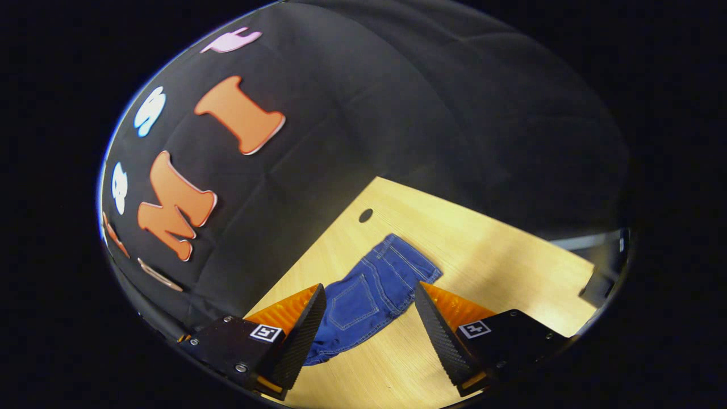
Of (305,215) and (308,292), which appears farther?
(305,215)

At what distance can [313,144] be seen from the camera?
0.442m

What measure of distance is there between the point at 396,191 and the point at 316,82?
417mm

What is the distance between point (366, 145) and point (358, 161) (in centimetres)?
6.3

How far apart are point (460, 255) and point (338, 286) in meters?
0.283

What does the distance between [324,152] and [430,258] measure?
1.301 ft

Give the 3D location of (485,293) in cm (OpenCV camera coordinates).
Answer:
(17.1, 13.5, 19.0)

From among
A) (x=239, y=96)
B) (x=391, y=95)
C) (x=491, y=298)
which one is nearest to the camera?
(x=491, y=298)

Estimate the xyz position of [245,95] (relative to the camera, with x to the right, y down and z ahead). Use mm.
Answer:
(-287, -310, 283)

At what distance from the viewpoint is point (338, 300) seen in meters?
0.362

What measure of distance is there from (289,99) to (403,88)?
0.297 metres

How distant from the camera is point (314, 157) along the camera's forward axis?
0.465 metres

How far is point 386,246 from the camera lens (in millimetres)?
376

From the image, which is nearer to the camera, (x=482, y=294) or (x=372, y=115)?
(x=482, y=294)

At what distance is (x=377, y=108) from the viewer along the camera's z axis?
0.430 m

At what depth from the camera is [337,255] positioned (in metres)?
0.514

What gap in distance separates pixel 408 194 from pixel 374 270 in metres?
0.244

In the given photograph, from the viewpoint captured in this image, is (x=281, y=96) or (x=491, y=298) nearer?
(x=491, y=298)

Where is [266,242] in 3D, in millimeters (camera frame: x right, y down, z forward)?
(-323, 124, 531)

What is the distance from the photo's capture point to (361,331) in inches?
10.81

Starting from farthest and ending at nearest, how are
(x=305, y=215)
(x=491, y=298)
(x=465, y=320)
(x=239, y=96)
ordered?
(x=305, y=215) → (x=239, y=96) → (x=491, y=298) → (x=465, y=320)

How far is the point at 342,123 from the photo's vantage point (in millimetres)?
445

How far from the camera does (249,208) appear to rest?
43.9 centimetres
